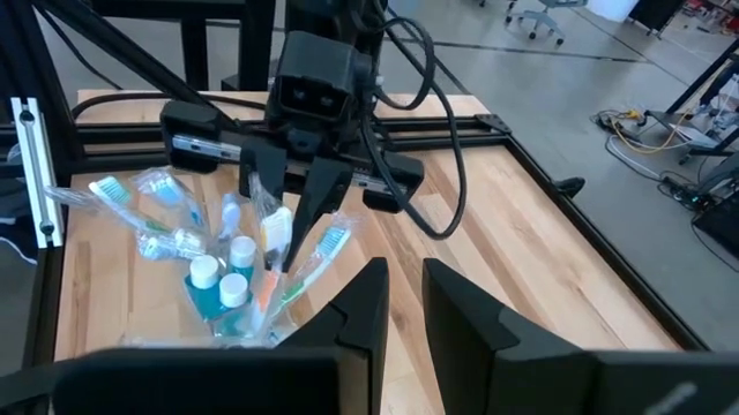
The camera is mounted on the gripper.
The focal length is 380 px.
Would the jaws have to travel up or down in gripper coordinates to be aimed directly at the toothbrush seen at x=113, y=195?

Down

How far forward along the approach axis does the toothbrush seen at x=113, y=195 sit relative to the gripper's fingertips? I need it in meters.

0.150 meters

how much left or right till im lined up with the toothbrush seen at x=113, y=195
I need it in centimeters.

Left: 18.9 centimeters

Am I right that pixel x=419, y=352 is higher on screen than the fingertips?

No

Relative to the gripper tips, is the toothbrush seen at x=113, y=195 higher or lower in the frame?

Higher

